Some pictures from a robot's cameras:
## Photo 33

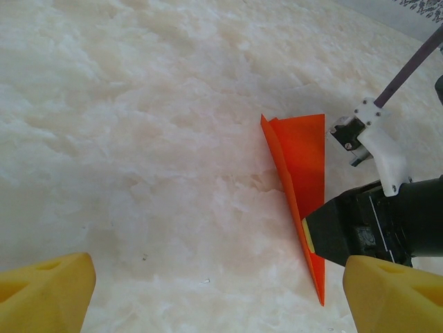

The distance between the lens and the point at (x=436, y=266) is 36.1 cm.
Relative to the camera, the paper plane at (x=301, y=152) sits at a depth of 31.0 cm.
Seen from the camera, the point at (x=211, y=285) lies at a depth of 23.7 cm.
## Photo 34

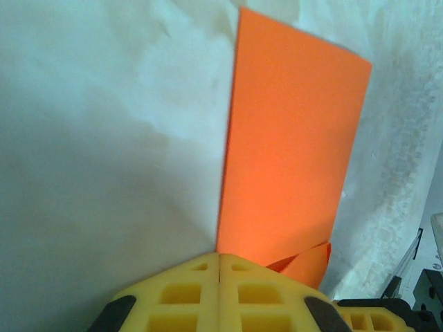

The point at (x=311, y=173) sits 13.3 cm from the camera.
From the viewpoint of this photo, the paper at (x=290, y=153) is 11.5 cm away.
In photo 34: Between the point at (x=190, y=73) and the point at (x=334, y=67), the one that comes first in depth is the point at (x=190, y=73).
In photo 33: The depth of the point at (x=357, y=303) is 8.7 cm.
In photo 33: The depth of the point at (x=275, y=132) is 31.6 cm.
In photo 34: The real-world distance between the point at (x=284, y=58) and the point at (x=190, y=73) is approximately 4.3 cm.
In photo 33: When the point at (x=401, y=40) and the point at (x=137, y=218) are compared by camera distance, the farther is the point at (x=401, y=40).
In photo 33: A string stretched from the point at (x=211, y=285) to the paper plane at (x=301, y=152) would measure 17.2 cm.
